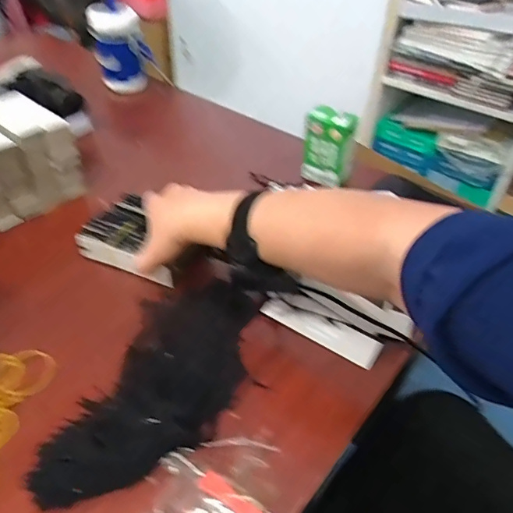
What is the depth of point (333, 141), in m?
0.631
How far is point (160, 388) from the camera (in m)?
0.411
